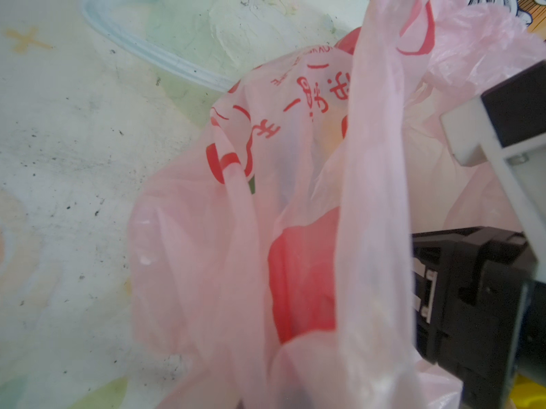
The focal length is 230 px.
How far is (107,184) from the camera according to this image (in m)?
0.16

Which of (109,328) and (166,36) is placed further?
(166,36)

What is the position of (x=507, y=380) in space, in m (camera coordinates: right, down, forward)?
(0.094, 0.066, 0.090)

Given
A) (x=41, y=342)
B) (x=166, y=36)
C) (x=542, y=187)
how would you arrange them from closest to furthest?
(x=542, y=187)
(x=41, y=342)
(x=166, y=36)

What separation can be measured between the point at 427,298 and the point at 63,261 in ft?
0.68

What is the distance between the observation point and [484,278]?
96 millimetres

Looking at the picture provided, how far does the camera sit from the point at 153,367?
0.14 meters

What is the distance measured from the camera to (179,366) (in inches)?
5.69

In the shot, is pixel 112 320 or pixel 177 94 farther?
pixel 177 94

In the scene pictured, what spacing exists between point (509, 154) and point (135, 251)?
0.680ft

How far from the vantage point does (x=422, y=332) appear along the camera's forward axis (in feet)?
0.41

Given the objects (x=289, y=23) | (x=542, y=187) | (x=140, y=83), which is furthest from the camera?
(x=289, y=23)

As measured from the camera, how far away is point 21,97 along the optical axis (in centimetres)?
15.2

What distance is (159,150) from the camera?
0.17 m

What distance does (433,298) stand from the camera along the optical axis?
117mm

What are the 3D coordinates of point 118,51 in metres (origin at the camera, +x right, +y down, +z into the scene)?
(-0.122, -0.114, 0.184)

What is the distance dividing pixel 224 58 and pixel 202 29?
34 millimetres

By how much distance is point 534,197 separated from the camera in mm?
100

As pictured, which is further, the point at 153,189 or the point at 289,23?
the point at 289,23

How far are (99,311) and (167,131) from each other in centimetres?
12.0

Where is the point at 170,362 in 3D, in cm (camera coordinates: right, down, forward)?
(-6.1, 8.8, 14.4)

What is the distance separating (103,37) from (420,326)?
291mm
